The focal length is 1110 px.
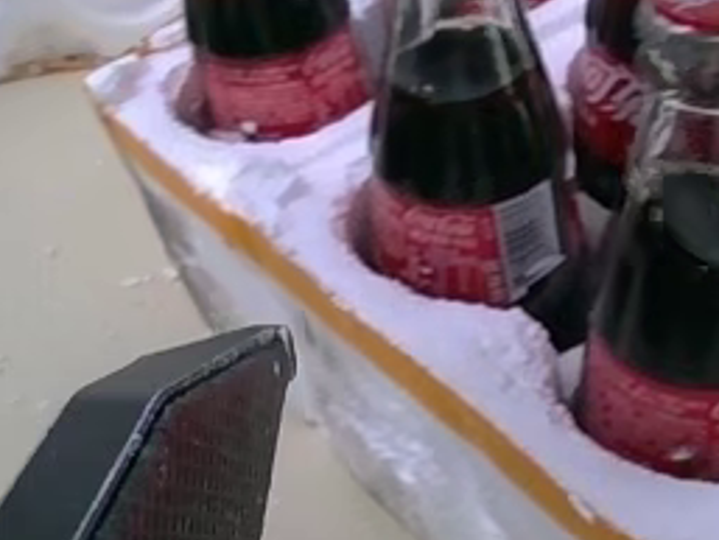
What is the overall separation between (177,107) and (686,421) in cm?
17.7

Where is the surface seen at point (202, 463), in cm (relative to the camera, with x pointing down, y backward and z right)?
(1.4, -8.2, -1.1)

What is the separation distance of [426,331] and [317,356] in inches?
2.27

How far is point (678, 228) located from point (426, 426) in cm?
8.5

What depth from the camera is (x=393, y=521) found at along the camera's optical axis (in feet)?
1.077

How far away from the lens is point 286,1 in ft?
0.980

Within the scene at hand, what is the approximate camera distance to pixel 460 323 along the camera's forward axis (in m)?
0.235

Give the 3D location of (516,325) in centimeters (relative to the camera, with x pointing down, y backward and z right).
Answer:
(1.2, -23.3, 3.4)

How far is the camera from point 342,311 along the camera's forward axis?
0.825 ft

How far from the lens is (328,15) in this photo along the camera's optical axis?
11.96 inches

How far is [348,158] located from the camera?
290 millimetres

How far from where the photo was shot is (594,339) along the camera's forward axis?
0.728 ft

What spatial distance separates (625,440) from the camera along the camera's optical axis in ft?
0.711

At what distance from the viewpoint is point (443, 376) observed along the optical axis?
227 mm

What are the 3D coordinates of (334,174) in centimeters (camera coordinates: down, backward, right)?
(-2.4, -28.5, -0.6)
